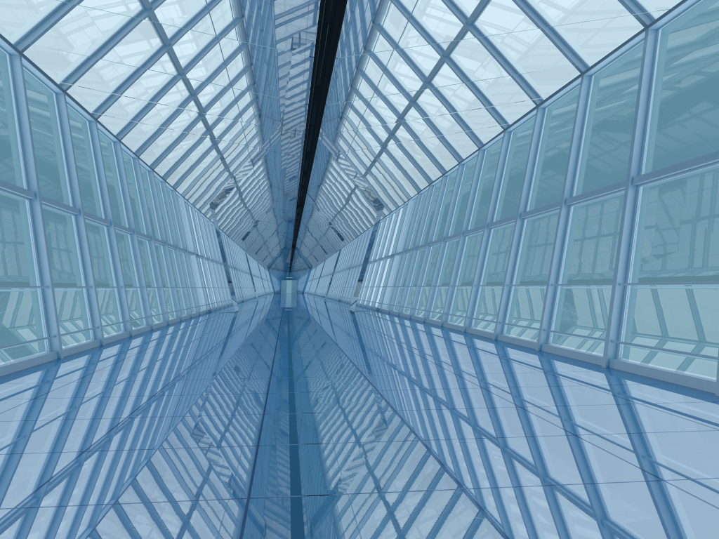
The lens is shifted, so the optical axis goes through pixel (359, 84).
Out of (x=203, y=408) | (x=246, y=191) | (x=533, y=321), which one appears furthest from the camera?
(x=533, y=321)

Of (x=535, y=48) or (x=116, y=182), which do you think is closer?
(x=535, y=48)

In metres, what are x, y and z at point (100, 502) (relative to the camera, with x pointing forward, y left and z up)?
(2.66, 1.16, -1.87)

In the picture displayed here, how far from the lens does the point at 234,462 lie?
326cm

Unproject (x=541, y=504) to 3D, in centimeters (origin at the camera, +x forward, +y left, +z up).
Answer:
(262, -80, -185)

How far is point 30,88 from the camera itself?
33.9 m

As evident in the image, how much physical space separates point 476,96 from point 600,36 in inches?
100

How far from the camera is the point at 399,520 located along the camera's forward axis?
2.44m

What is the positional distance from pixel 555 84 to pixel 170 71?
6.69 metres

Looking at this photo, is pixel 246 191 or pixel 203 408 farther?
pixel 246 191

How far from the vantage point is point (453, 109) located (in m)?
11.1

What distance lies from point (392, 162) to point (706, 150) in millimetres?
35309

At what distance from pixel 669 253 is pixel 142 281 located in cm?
3351

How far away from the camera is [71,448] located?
3.56 metres

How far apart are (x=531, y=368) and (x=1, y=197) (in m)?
29.4

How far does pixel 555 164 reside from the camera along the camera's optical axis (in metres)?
34.9

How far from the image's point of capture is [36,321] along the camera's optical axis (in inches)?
947

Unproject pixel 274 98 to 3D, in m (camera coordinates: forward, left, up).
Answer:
(9.12, 1.30, -0.22)

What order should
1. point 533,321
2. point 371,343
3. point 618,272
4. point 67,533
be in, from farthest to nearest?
point 533,321 → point 371,343 → point 618,272 → point 67,533

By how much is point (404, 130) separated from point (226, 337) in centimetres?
535

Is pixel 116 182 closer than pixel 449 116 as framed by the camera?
No

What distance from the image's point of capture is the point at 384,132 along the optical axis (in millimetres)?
11864

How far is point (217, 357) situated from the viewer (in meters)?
8.22
